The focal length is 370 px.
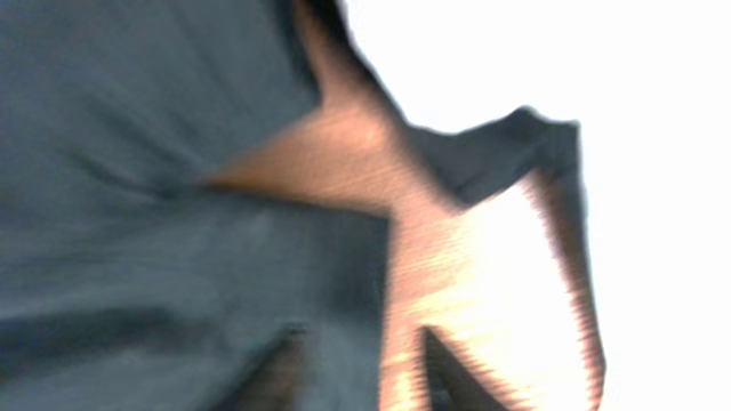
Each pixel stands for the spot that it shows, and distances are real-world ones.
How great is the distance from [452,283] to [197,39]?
0.144m

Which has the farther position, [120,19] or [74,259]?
[74,259]

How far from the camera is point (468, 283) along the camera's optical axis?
17.2 centimetres

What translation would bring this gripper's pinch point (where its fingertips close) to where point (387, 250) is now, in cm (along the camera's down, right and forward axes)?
(-1.4, 1.1, 6.8)

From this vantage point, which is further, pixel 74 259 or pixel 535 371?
pixel 535 371

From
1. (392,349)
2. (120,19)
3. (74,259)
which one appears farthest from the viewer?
(392,349)

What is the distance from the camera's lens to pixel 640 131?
0.153 meters

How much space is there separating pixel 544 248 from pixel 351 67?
11.7cm

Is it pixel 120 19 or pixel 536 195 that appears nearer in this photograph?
pixel 120 19

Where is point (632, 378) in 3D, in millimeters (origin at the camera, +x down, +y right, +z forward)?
(94, 145, 197)

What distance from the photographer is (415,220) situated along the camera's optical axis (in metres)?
0.160

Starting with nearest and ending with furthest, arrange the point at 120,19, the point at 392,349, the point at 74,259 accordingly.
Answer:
the point at 120,19
the point at 74,259
the point at 392,349

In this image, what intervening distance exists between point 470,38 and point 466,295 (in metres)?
0.111

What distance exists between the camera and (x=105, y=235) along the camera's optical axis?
0.148 meters

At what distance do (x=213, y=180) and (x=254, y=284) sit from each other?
0.158ft

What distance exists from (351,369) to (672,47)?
0.632 feet

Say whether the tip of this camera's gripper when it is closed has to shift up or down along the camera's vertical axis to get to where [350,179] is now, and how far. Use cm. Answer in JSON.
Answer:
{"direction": "up", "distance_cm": 4.5}

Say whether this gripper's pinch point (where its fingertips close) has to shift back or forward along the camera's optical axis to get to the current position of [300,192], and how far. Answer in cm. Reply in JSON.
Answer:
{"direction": "forward", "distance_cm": 5.7}

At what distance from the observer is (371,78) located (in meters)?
0.139

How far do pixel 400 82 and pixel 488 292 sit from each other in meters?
0.105

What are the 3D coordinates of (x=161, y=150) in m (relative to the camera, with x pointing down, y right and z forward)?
(-0.020, -0.075, 0.139)

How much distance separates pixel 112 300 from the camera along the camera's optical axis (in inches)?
6.17

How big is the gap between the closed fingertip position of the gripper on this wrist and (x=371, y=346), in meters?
0.088

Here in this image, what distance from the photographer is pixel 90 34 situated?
0.127 m

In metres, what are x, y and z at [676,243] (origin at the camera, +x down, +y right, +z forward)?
(0.019, 0.148, 0.172)

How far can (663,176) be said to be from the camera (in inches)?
6.31

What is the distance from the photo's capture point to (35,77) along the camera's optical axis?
12.9cm
